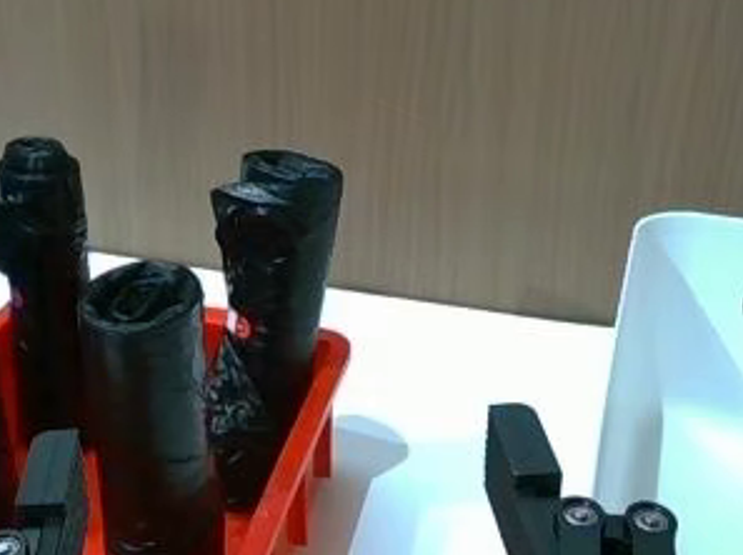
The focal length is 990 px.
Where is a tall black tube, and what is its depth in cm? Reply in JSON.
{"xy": [143, 306], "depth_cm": 32.7}
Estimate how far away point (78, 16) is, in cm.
64.8
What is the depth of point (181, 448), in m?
0.334
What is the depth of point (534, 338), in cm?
59.5
